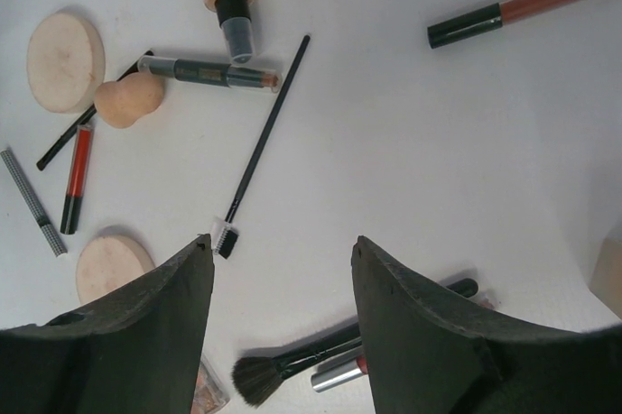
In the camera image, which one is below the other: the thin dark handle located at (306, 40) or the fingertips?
the fingertips
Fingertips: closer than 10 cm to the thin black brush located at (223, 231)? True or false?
false
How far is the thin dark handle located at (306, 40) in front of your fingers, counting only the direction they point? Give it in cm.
17 cm
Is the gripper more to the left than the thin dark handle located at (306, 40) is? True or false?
true
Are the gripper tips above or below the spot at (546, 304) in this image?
above
